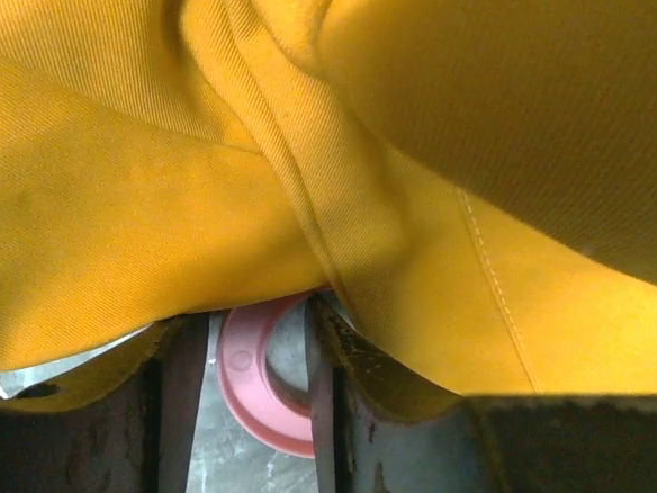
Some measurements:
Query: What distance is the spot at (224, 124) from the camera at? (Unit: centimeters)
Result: about 10.9 cm
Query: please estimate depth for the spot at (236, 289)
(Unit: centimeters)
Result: about 12.7 cm
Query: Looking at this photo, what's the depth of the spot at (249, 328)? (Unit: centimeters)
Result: about 14.5 cm
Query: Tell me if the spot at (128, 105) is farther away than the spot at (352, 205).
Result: no
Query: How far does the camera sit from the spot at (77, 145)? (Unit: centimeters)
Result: about 10.3 cm
